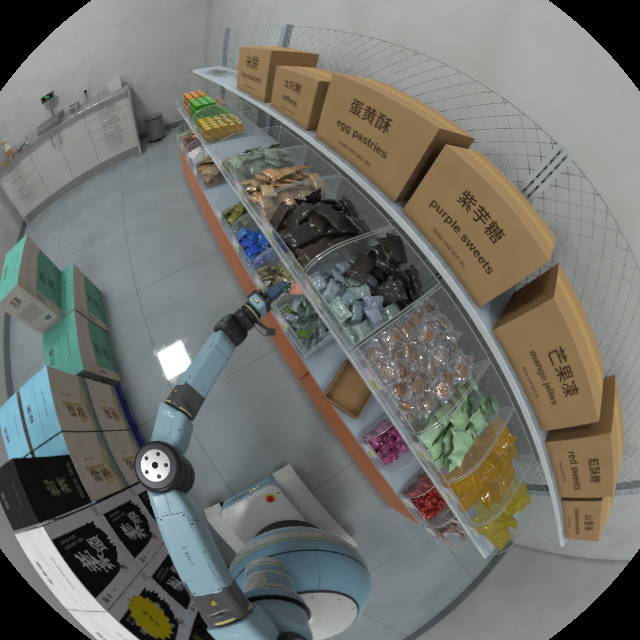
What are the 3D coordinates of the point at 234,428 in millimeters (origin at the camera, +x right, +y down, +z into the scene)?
(-458, 581, 1122)

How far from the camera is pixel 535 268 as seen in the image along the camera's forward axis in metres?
0.285

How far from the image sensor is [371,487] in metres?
1.137

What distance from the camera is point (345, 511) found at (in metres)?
1.052

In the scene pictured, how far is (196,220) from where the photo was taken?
5.110 ft

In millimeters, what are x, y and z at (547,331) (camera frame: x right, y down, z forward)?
(430, 22, 300)

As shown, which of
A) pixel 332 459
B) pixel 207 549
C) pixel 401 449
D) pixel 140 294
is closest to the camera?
pixel 207 549

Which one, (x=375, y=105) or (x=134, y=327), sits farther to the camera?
(x=134, y=327)

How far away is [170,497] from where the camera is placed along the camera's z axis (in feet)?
0.976

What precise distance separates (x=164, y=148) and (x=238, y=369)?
9.121 feet

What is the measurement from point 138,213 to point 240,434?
1.935m

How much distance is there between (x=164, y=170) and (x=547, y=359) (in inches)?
116.49

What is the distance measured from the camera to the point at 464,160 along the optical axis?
0.302 m

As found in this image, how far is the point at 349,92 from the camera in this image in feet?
1.252

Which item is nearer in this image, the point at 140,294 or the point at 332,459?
the point at 332,459

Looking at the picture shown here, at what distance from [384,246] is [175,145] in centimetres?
294.7

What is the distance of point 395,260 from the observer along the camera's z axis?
0.654 metres

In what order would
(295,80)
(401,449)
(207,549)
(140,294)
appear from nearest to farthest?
(207,549) < (295,80) < (401,449) < (140,294)

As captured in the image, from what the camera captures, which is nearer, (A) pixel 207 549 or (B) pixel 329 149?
(A) pixel 207 549

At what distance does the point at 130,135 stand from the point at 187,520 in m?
3.288

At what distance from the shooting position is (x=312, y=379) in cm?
100.1

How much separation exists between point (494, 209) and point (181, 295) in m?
1.563

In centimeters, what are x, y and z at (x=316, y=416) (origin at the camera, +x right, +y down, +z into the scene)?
(-1.9, 53.7, 124.6)
